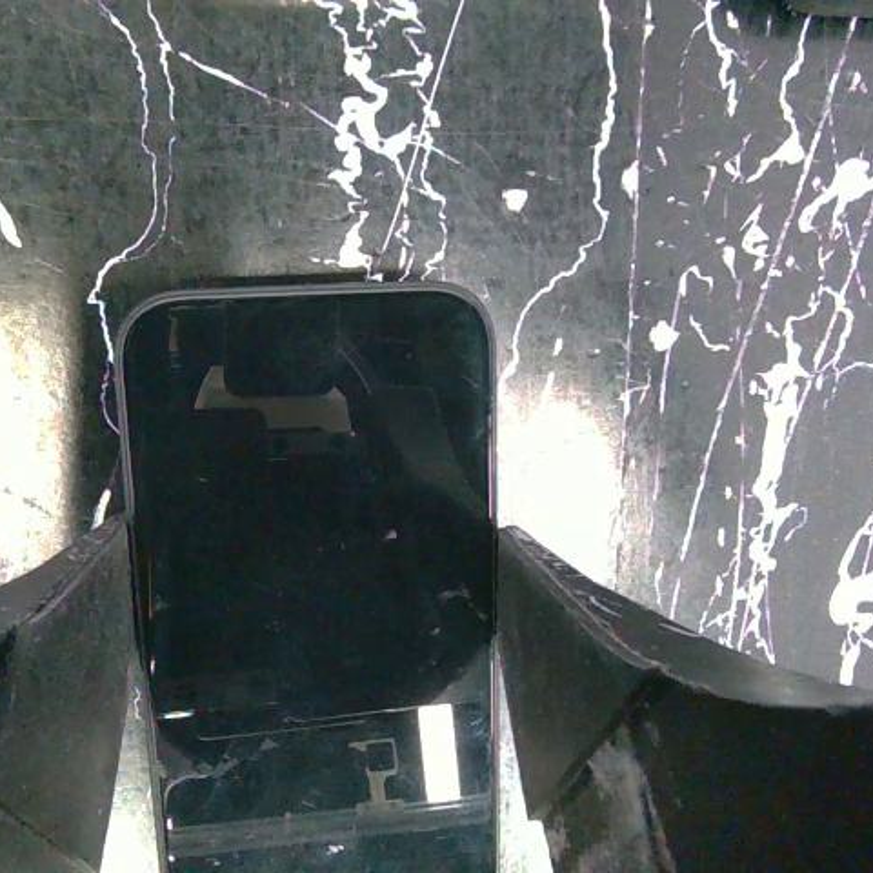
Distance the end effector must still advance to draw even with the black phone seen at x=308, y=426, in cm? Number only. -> 0.7
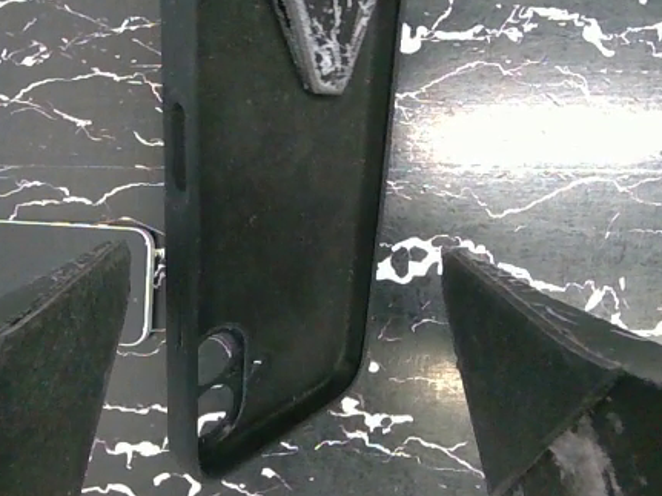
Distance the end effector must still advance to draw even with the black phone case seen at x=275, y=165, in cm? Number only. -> 2.1
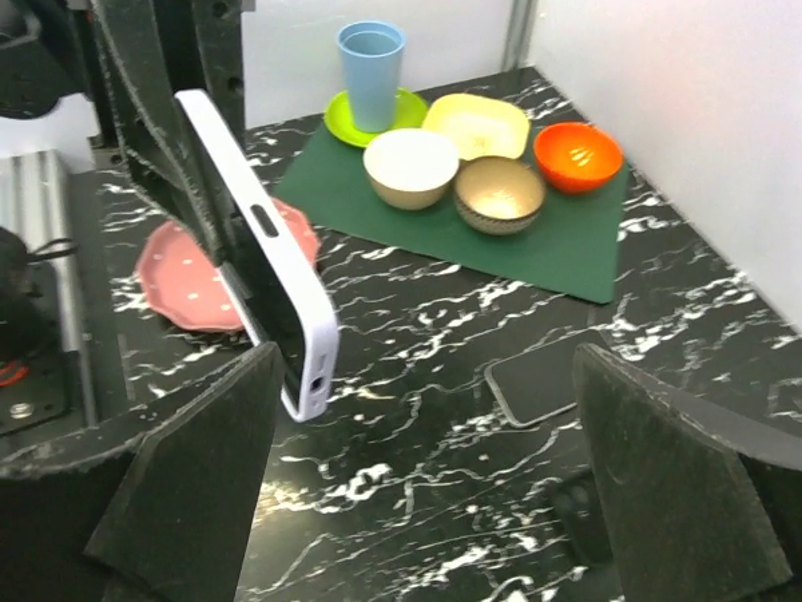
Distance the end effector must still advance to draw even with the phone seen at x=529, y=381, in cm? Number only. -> 19.2
